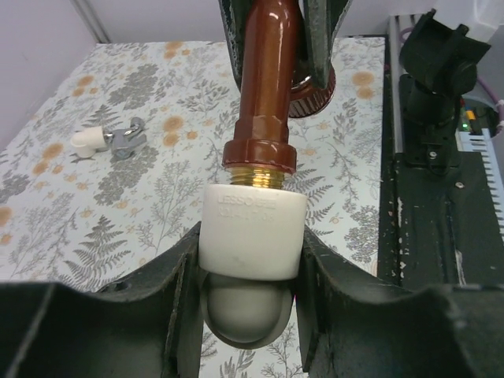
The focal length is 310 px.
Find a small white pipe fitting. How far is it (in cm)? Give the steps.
Pixel: (88, 141)
Edge pixels: (84, 131), (94, 153)
Size in the image = √((94 - 84)² + (153 - 131)²) = 24 px
Real size ≈ 4.2 cm
Depth = focal length × real size / size in the image = 310 × 4.2 / 24 = 54.2 cm
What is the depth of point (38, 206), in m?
0.507
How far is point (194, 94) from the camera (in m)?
0.607
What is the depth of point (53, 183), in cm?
53.2
